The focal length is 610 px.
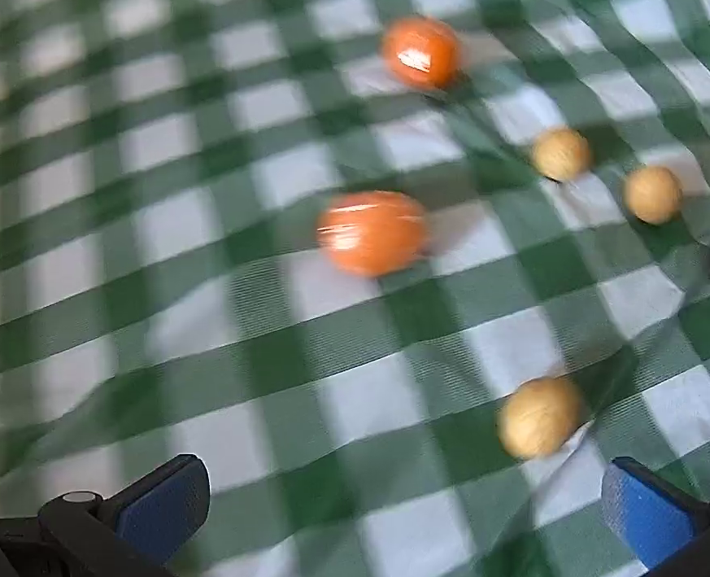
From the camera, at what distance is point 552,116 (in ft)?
0.946

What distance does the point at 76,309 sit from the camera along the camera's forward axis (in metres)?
0.257

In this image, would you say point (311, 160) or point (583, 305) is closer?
point (583, 305)

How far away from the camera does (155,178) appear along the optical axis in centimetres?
29.1

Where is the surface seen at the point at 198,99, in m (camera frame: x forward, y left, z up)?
(0.317, 0.087, 0.104)

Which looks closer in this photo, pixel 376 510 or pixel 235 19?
pixel 376 510

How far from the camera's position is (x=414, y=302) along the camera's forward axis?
0.245m

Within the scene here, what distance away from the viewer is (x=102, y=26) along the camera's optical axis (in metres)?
0.344

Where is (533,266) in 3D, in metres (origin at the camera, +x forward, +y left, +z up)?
(0.248, -0.075, 0.010)

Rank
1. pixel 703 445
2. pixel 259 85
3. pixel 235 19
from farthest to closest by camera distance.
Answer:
1. pixel 235 19
2. pixel 259 85
3. pixel 703 445

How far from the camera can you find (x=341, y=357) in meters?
0.235

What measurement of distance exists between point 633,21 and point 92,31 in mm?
345

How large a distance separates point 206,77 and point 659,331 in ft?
0.889

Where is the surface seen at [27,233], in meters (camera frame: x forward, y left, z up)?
(0.282, 0.171, 0.030)

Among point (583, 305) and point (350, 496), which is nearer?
point (350, 496)

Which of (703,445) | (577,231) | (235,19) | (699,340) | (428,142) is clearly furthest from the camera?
(235,19)

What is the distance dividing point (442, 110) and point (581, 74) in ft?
0.283

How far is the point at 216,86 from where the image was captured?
0.321 metres

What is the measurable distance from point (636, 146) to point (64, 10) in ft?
1.194

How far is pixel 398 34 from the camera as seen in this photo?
0.294 meters

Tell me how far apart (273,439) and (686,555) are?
0.168 meters

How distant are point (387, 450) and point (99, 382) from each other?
12.4cm

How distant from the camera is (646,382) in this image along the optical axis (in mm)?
216
